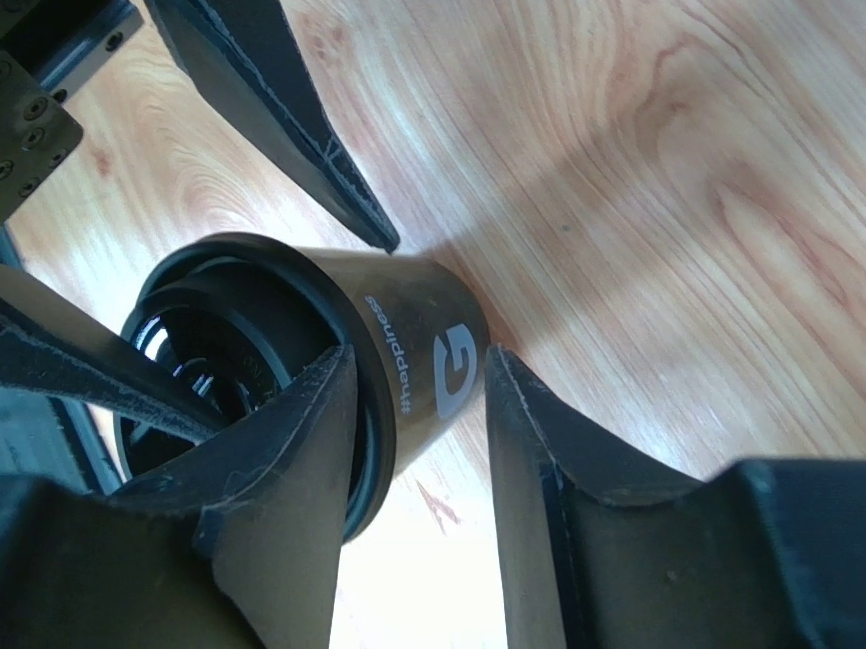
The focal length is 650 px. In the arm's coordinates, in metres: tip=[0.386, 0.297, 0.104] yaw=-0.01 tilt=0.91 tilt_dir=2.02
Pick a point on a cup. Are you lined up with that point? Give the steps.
Cup: pixel (398, 303)
Going straight down, the gripper lands at: (548, 314)
Gap right in the image ≈ -0.022 m
Gap up in the image ≈ 0.010 m
Image right, in the arm's axes = (cos(yaw), sin(yaw)) = (cos(-0.01), sin(-0.01)) = (1.000, -0.010)
Image up, in the arm's axes = (-sin(yaw), cos(yaw)) = (0.010, 1.000)
Move = gap right · image right + gap up · image up = -0.022 · (1.000, -0.010) + 0.010 · (0.010, 1.000) = (-0.022, 0.010) m
Goal = tip + move = (0.386, 0.297) + (-0.022, 0.010) = (0.364, 0.307) m
Distance to move = √((-0.022)² + 0.010²) = 0.024 m
Lined up (within 0.02 m)? 0.024 ≥ 0.02, so no
